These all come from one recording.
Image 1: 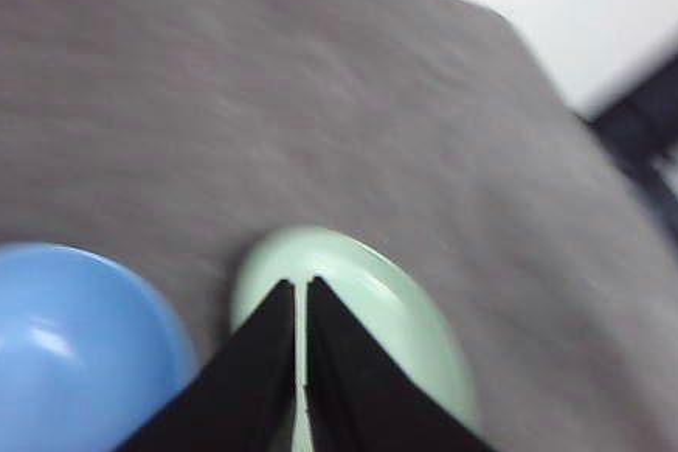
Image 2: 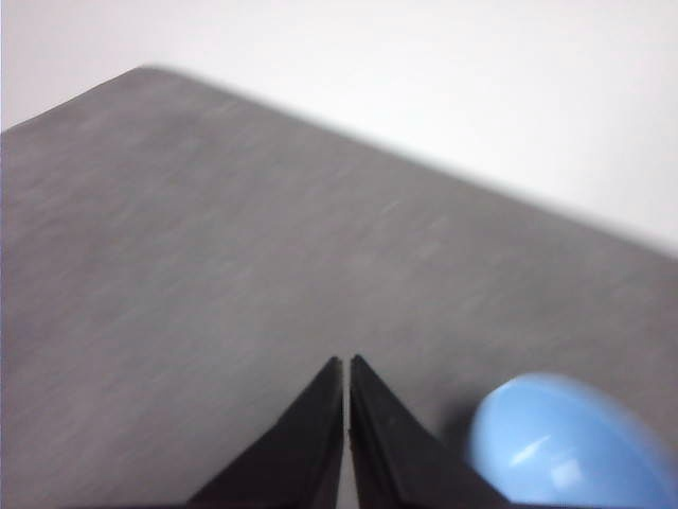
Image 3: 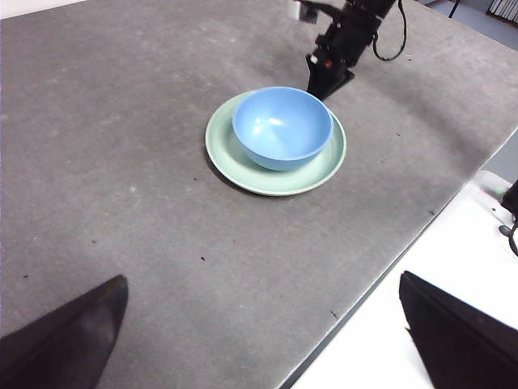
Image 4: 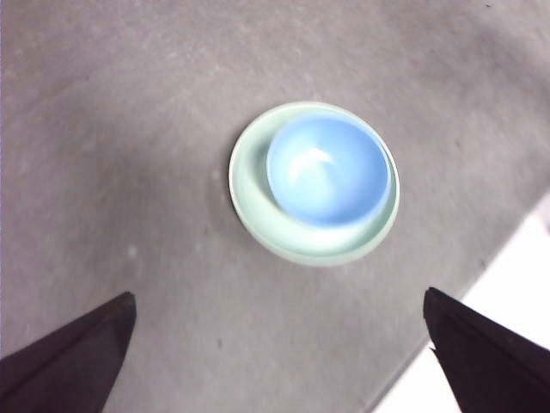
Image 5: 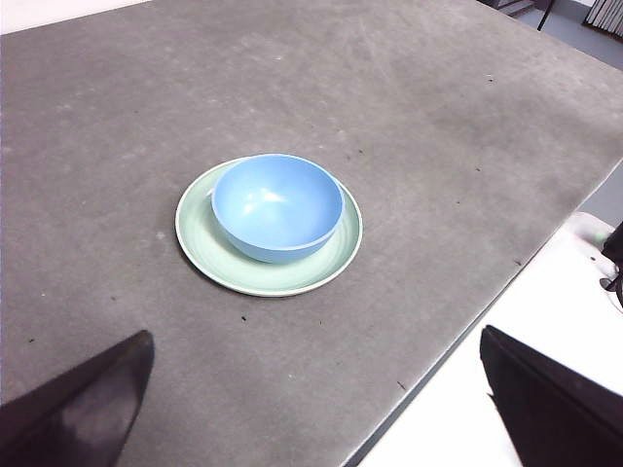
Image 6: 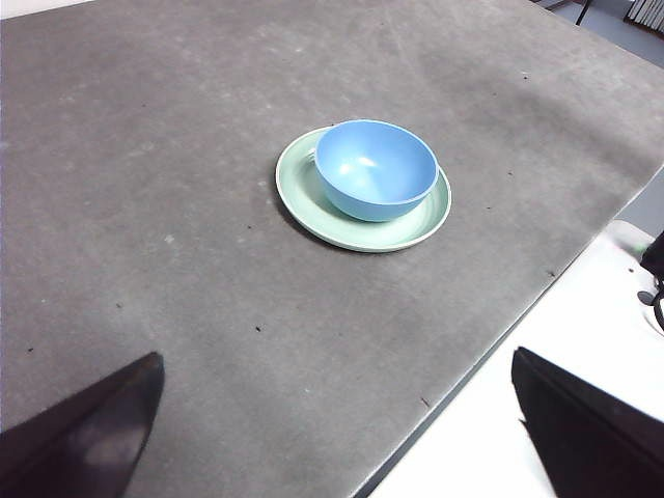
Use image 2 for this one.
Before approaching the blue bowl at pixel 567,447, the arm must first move 14.5 centimetres to the right and 16.0 centimetres down.
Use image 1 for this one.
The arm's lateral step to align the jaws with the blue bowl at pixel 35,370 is 14.1 centimetres to the left.
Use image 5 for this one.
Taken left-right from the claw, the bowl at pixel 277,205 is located 4.9 centimetres to the left.
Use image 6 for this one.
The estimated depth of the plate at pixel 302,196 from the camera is 52.3 centimetres.
